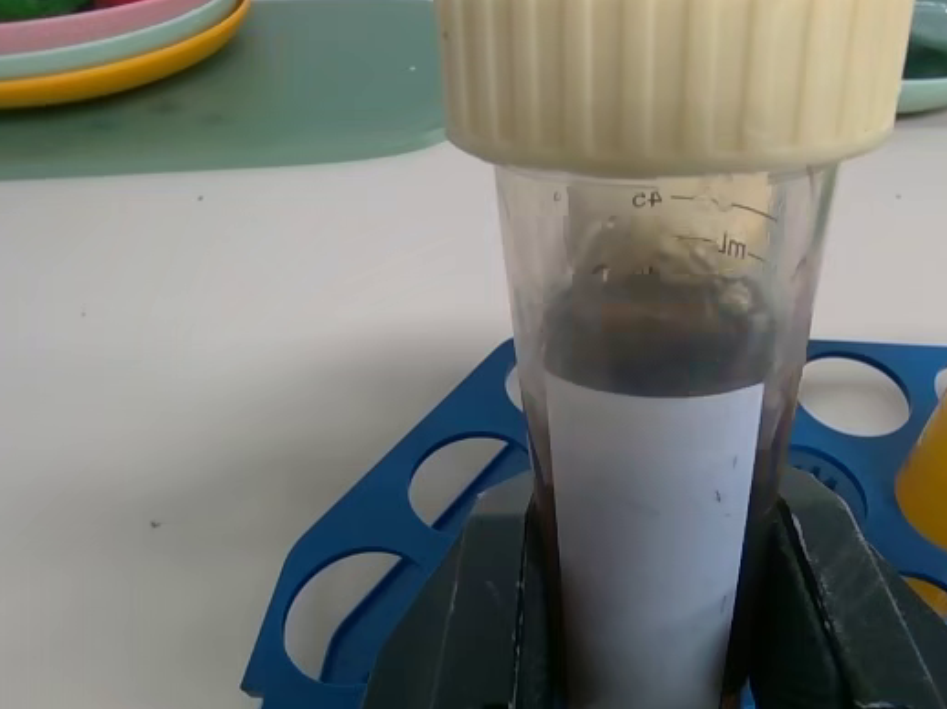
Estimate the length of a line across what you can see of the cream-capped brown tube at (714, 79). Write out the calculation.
Real size ≈ 3.6 cm
Edges: (445, 79), (900, 79)
Apparent size = 900 - 445 = 455 px
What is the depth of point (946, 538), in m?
0.144
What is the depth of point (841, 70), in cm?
5.2
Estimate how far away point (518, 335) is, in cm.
6.5
